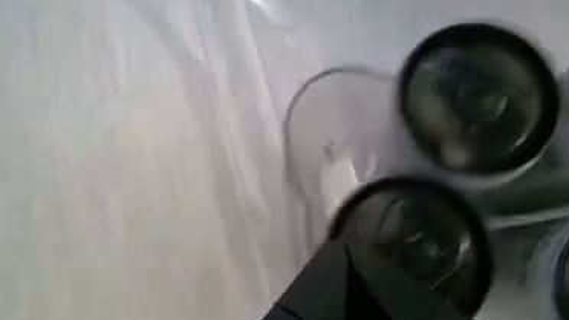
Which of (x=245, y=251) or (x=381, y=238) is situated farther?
(x=245, y=251)

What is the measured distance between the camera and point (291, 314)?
7.0 centimetres

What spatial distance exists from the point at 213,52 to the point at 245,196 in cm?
10.5

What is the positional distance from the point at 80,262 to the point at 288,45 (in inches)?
8.07

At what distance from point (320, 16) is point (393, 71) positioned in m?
0.065

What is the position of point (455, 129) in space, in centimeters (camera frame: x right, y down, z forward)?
(5.7, -1.0, 16.4)

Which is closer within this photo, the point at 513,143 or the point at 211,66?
the point at 513,143

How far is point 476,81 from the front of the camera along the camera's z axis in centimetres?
16.7

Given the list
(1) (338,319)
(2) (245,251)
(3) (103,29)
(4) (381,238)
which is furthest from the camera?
(3) (103,29)

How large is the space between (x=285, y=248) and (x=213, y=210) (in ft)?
0.179

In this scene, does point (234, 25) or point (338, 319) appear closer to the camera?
point (338, 319)

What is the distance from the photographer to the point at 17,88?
365mm

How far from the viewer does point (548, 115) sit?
162 millimetres

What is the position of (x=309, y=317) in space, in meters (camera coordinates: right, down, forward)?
(0.004, 0.022, 0.069)

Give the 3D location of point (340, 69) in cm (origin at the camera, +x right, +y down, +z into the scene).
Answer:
(3.9, -6.2, 34.2)

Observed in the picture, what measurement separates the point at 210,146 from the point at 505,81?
0.710 feet

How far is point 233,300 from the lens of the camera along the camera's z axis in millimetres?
320

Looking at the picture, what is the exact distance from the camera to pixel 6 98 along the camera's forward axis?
0.364 m

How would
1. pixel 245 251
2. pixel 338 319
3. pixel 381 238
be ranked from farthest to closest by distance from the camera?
pixel 245 251
pixel 381 238
pixel 338 319

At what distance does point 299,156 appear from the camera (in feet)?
1.095

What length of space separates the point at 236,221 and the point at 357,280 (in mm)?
250

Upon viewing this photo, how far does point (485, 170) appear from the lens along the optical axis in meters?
0.161

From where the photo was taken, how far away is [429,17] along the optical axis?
0.343 m
